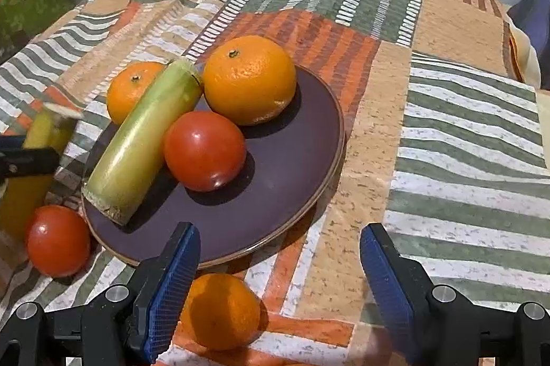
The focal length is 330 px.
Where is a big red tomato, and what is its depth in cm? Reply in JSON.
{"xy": [203, 145], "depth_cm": 17.5}
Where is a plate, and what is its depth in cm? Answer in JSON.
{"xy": [294, 155], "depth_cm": 20.5}
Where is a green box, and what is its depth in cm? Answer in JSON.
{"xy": [28, 9], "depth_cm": 102.0}
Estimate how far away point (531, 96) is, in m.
0.22
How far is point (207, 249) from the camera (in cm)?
16.4
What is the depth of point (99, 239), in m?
0.17
